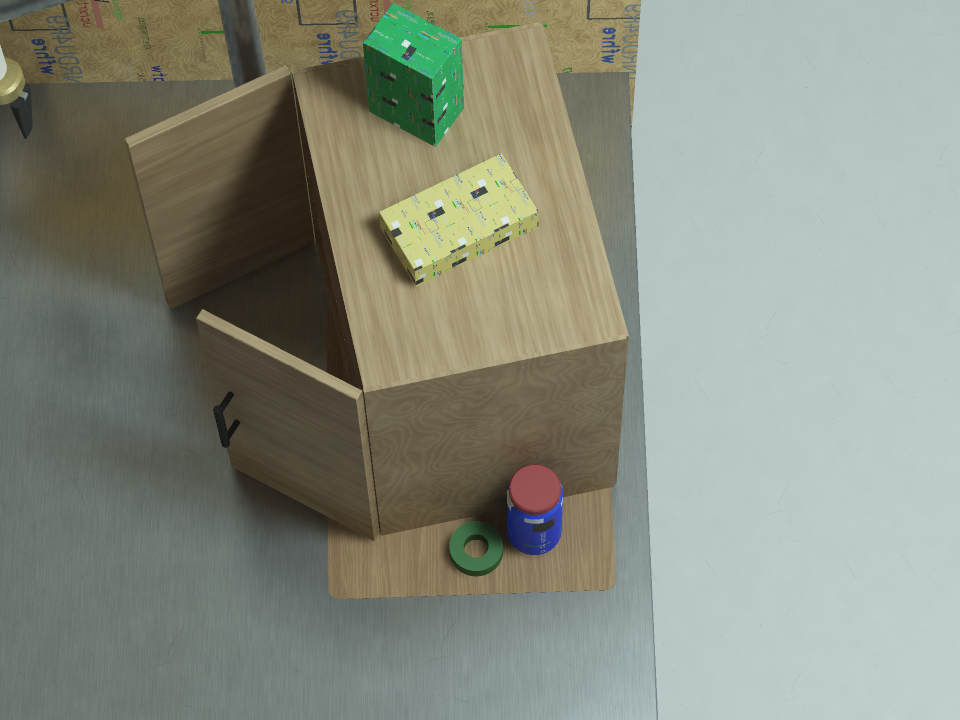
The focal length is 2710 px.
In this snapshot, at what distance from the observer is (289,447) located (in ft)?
10.964

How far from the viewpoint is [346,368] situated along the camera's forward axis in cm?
357.8

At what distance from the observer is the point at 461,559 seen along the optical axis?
11.302ft

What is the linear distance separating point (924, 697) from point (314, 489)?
1333mm

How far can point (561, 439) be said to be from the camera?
3333 millimetres

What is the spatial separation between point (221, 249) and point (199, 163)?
0.230m

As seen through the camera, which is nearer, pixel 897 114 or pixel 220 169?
pixel 220 169

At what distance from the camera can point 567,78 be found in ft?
12.388

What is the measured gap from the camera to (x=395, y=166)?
3219 mm

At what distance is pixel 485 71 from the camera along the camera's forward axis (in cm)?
327.4

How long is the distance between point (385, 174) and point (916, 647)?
5.112 ft

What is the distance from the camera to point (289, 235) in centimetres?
361.5

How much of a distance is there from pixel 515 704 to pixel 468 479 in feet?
0.941

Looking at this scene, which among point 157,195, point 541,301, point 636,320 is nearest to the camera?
point 541,301

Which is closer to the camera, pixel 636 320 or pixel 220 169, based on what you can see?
pixel 220 169

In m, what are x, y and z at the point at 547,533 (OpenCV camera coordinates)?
(0.085, 0.218, 3.404)

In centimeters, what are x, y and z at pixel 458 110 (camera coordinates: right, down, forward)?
(-2.6, -29.8, 323.7)
